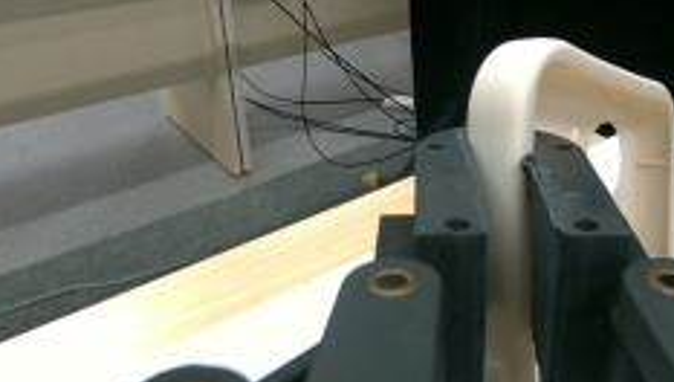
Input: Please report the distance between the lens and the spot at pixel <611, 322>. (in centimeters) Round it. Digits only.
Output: 7
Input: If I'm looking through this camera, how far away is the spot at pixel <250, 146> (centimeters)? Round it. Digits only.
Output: 211
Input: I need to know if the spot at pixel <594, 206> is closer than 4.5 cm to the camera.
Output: no
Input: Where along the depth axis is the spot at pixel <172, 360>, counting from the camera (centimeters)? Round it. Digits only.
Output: 43
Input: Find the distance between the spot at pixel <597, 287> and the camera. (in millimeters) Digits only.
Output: 75
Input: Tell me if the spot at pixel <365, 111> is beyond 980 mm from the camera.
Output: yes
